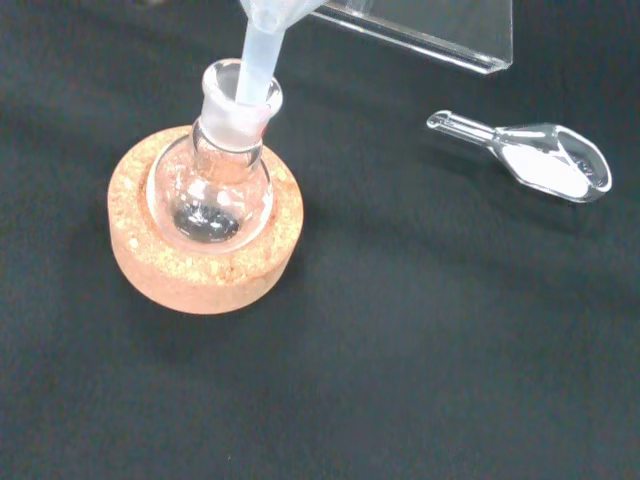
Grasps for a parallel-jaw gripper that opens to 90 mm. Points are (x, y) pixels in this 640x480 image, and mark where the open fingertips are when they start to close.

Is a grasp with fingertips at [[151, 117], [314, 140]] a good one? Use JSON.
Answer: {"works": true}

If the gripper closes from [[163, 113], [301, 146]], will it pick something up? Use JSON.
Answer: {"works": true}

